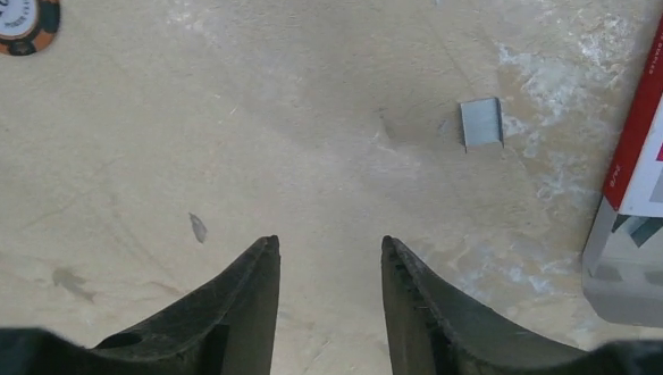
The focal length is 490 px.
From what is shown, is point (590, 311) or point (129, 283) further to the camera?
point (129, 283)

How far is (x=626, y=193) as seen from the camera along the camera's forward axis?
15.9 cm

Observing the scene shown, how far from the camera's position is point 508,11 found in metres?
0.150

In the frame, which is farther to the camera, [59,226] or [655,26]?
[59,226]

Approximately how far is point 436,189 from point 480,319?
10.2 cm

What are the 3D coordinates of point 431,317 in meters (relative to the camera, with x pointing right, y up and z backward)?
(0.018, -0.023, -0.086)

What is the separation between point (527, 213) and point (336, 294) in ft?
0.284

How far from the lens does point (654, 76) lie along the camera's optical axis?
0.147m

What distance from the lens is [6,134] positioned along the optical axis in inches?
7.67

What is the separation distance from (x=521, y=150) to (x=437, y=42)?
0.049 meters

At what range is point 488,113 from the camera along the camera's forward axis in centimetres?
16.6

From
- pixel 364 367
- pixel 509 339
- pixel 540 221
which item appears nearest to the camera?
pixel 509 339

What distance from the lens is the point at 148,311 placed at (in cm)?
23.7

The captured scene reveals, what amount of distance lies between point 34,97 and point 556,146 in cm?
19.1

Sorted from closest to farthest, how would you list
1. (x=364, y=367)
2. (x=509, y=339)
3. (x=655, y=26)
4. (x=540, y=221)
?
(x=509, y=339) → (x=655, y=26) → (x=540, y=221) → (x=364, y=367)

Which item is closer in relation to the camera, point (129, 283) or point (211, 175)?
point (211, 175)

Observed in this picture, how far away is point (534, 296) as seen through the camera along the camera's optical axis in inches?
8.00

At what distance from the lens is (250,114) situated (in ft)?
0.582

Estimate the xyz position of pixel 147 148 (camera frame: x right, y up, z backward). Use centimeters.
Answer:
(-7.1, 1.5, -19.0)

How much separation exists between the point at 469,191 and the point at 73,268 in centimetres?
18.1

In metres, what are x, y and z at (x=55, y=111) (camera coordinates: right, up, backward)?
(-0.105, 0.029, -0.187)

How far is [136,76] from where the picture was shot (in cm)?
17.6

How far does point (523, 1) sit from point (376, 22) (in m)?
0.045
